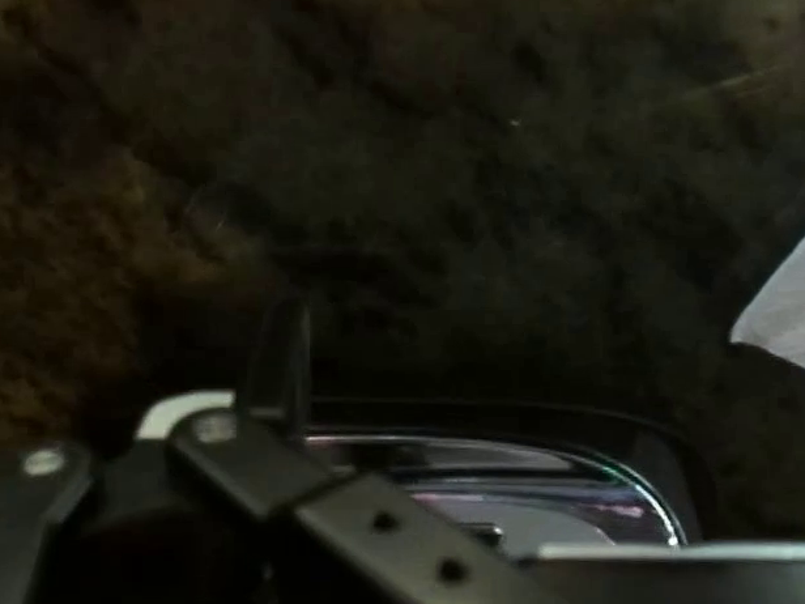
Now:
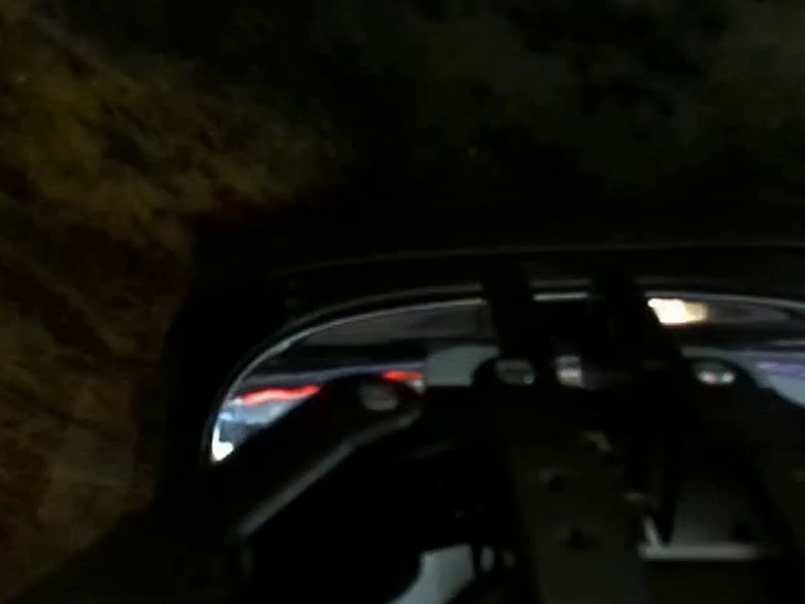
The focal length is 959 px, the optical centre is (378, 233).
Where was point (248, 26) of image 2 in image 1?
[62, 266]
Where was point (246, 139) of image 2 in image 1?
[65, 354]
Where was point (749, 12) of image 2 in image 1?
[461, 259]
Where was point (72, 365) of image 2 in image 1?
out of view
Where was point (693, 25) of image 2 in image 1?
[420, 268]
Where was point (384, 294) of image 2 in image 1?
hidden
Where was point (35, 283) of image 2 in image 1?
out of view
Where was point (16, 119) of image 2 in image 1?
out of view
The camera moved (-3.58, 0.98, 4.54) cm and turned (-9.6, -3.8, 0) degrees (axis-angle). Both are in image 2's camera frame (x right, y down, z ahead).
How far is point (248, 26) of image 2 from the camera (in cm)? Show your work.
In image 1: (62, 266)
Lens distortion: small
Without the rotation = (62, 266) rotated by (9.6, 3.8, 0) degrees = (129, 105)
Shift in x = 129 - 248 = -119 px
Pixels from centre = 129 - 378 = -249 px
Depth = (focal length * move right - pixels from centre * move ahead) / shift = (959 * (-3.58) - (-249) * 4.54) / (-119) = (-3433.22 - (-1130.46)) / (-119) = -2302.76 / (-119) = 19.4 cm
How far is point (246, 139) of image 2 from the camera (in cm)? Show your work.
In image 1: (65, 354)
Lens distortion: small
Without the rotation = (65, 354) rotated by (9.6, 3.8, 0) degrees = (136, 192)
Shift in x = 136 - 246 = -110 px
Pixels from centre = 136 - 378 = -242 px
Depth = (focal length * move right - pixels from centre * move ahead) / shift = (959 * (-3.58) - (-242) * 4.54) / (-110) = (-3433.22 - (-1098.68)) / (-110) = -2334.54 / (-110) = 21.2 cm
